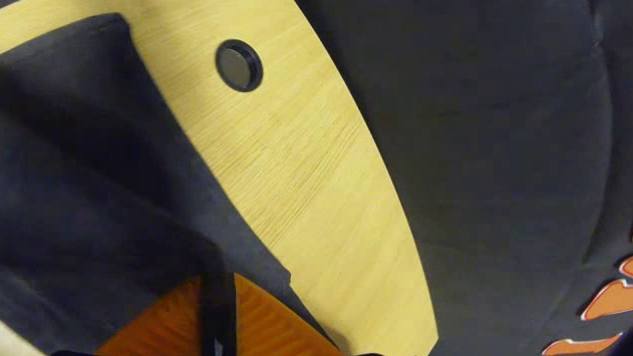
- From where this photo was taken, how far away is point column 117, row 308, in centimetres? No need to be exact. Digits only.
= 17
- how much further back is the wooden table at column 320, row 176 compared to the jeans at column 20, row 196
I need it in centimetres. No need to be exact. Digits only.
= 27
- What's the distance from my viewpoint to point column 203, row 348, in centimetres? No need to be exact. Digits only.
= 9
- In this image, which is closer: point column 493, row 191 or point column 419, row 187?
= point column 493, row 191
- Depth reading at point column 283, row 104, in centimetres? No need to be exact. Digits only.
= 36
